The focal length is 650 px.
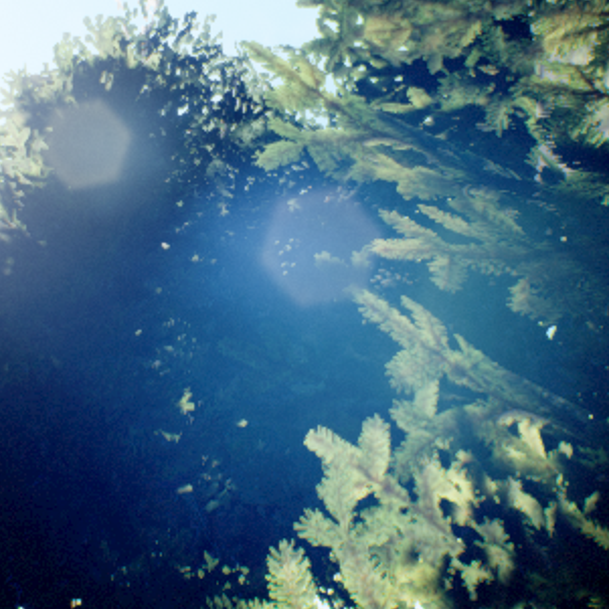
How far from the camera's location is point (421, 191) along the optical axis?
16.5ft

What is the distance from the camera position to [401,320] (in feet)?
13.4

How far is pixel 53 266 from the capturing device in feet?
30.5

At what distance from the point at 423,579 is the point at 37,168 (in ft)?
26.7

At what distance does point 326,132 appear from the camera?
197 inches

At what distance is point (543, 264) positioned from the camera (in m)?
4.95

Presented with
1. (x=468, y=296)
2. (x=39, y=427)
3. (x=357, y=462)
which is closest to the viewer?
(x=357, y=462)

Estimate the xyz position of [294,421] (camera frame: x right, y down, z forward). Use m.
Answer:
(-0.14, 1.02, 6.25)

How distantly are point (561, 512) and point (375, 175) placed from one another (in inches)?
94.5

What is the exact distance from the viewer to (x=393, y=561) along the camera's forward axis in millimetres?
3932

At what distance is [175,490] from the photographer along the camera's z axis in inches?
426

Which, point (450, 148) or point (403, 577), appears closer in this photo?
point (403, 577)

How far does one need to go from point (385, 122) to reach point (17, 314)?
19.5 feet

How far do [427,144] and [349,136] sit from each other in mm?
679

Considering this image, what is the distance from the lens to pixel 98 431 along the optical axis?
7671 mm

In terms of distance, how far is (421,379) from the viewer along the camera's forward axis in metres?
3.96

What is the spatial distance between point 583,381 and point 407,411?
88.3 inches

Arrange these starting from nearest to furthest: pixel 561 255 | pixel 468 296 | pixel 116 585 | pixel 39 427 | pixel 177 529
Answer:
pixel 561 255
pixel 116 585
pixel 39 427
pixel 177 529
pixel 468 296

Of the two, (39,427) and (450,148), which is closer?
(450,148)

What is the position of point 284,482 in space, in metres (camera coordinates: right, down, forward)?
(-0.76, 5.00, 20.22)

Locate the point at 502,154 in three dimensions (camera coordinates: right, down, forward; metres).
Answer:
(2.24, -1.77, 7.80)

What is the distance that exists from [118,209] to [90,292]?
177 centimetres

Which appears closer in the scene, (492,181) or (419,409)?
(419,409)
